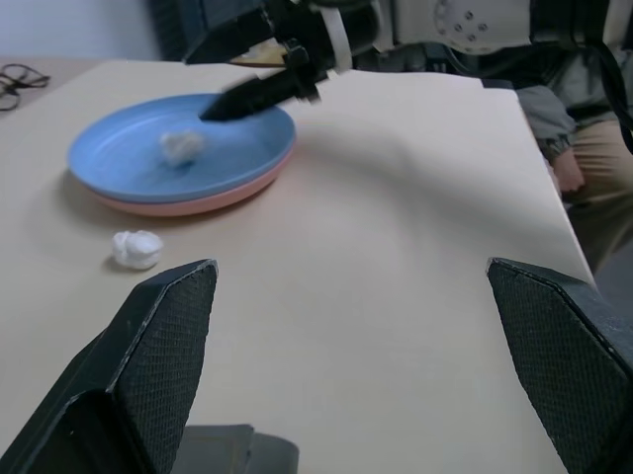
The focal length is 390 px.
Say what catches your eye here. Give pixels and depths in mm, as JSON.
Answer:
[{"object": "pink plate", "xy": [203, 203], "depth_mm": 287}, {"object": "person", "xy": [580, 149], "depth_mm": 862}]

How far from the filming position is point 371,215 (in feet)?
0.992

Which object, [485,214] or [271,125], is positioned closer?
[485,214]

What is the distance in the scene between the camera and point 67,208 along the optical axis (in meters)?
0.314

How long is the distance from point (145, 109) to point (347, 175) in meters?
0.223

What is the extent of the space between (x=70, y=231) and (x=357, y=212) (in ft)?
0.717

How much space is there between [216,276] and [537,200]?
301mm

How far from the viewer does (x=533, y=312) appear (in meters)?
0.081

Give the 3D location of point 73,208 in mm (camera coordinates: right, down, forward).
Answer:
(-198, -26, 314)

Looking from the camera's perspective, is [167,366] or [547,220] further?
[547,220]

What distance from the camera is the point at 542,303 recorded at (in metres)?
0.078

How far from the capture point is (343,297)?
0.239 m

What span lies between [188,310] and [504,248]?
0.247 metres

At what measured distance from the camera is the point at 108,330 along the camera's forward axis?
6.6 centimetres

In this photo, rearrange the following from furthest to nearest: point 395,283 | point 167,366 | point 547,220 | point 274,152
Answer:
point 274,152 > point 547,220 > point 395,283 > point 167,366

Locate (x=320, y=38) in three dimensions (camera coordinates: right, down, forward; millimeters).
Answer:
(2, -145, 277)

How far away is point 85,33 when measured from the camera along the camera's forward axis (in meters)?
0.815

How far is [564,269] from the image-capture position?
0.257 metres
